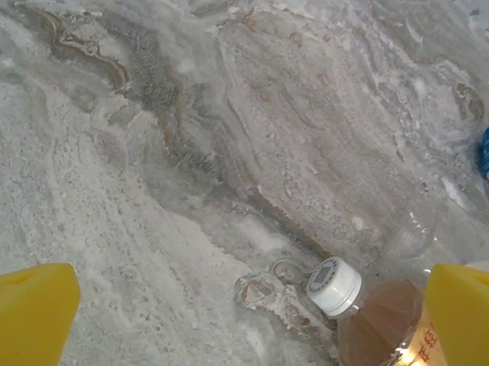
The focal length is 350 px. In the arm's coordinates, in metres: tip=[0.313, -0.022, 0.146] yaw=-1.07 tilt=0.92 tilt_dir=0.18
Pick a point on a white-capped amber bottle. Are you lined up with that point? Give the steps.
White-capped amber bottle: at (376, 330)
Going straight down, the gripper lands at: (166, 295)
Offset right in the picture: about 0.110 m
Offset up in the picture: about -0.019 m
Picture right, in the arm's axes = (cos(yaw), sin(yaw)) = (cos(-1.07), sin(-1.07)) = (0.480, -0.877)
Picture up, in the arm's axes = (-sin(yaw), cos(yaw)) = (0.877, 0.480)
Move = offset right * picture right + offset up * picture up = 0.110 * (0.480, -0.877) + (-0.019) * (0.877, 0.480) = (0.036, -0.106) m
Target = tip + move = (0.313, -0.022) + (0.036, -0.106) = (0.349, -0.128) m
Length of the move = sqrt(0.036^2 + (-0.106)^2) = 0.112 m
Lined up (within 0.02 m)? 0.112 >= 0.02, so no
